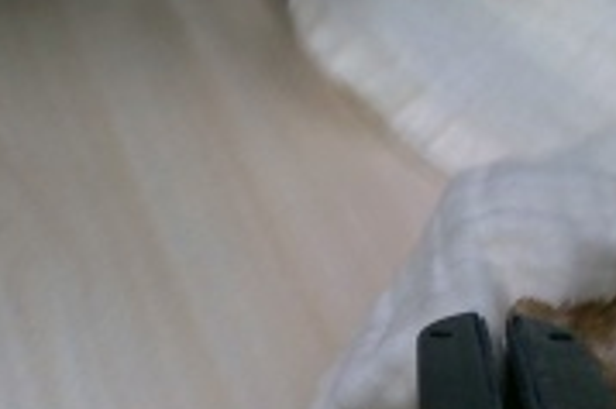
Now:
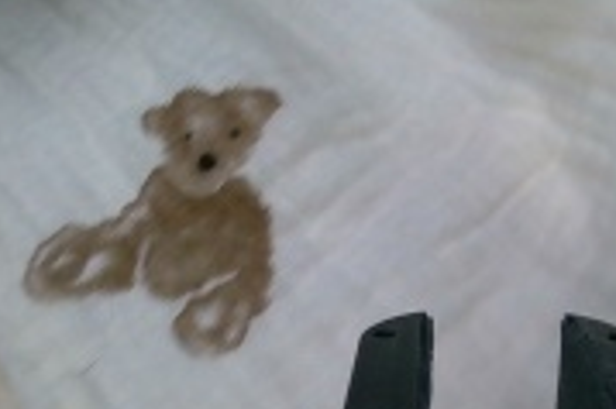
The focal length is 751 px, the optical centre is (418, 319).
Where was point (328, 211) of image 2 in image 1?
hidden
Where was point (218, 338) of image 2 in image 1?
out of view
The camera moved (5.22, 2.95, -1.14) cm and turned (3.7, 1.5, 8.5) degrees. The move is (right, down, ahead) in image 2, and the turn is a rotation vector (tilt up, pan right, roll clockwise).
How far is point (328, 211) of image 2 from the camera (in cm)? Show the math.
Same point in image 1: hidden, so can't triangulate
Depth ≈ 18.9 cm
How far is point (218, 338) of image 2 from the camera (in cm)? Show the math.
Same point in image 1: out of view, so can't triangulate
Depth ≈ 17.3 cm
